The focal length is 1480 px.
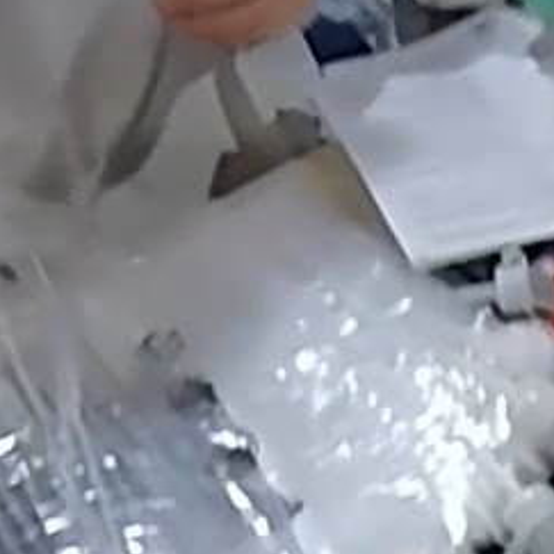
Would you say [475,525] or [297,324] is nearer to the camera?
[475,525]

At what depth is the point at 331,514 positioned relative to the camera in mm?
644

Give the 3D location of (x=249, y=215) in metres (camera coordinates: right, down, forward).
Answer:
(-0.015, -0.033, 0.809)

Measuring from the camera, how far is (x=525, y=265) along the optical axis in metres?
0.731

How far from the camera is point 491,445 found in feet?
2.083

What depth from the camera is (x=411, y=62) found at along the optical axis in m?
0.949

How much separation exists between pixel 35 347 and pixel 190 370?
0.081 m

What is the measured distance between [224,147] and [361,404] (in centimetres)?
35.7

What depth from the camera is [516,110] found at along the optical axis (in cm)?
88.9

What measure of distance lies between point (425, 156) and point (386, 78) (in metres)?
0.112

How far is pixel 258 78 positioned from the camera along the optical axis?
98.1cm

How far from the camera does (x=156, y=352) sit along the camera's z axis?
2.395ft

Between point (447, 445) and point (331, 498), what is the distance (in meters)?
0.056

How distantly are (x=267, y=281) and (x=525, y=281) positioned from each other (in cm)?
12.8

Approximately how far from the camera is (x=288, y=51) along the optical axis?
3.251 ft

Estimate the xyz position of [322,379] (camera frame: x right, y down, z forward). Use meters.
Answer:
(0.021, 0.048, 0.686)

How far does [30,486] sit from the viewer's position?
658mm

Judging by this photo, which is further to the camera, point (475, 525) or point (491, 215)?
point (491, 215)

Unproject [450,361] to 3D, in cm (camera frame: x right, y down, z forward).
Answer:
(7.7, 3.8, 66.5)

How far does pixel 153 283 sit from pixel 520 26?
34.4 centimetres
